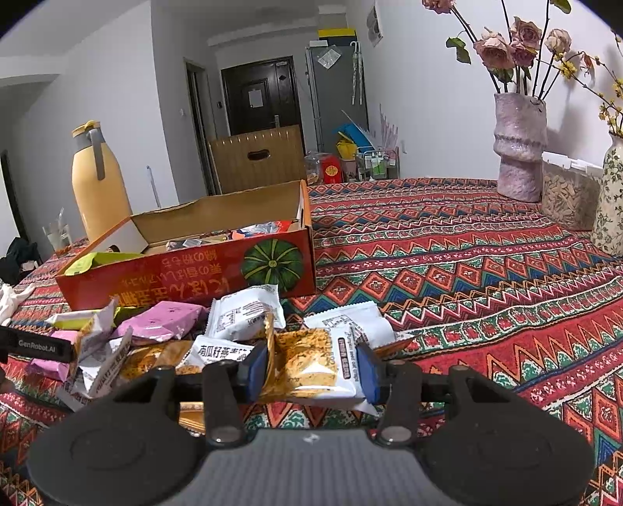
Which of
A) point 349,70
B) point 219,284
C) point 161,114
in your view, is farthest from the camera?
point 349,70

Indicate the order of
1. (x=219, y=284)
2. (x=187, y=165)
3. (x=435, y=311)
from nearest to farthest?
(x=435, y=311)
(x=219, y=284)
(x=187, y=165)

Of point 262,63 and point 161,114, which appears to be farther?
point 262,63

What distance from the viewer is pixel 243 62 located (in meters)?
3.583

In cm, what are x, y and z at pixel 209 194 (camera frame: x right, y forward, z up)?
(-135.1, 351.4, 113.8)

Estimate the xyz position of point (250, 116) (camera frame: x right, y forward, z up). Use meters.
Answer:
(-1.019, 4.153, 2.700)

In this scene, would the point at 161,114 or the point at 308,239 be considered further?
the point at 161,114

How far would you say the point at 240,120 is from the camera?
13.654 feet

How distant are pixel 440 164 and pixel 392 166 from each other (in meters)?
0.738

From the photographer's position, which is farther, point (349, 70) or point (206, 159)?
point (206, 159)

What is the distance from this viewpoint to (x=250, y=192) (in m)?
0.445

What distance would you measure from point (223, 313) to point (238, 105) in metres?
4.907

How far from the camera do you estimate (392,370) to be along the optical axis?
9.2 centimetres

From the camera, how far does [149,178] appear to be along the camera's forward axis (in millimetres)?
2476

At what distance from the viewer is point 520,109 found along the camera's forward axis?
0.393 metres

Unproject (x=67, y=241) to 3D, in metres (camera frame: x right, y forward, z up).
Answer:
(-0.690, 0.590, 0.110)

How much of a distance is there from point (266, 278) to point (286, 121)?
4754mm

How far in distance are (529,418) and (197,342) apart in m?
0.208

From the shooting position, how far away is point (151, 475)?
3.8 cm

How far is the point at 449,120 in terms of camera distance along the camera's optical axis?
3.328 feet

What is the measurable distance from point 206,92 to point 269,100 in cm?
110.9

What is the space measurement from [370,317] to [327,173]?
179.9 cm

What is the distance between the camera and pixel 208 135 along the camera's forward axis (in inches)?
138.08
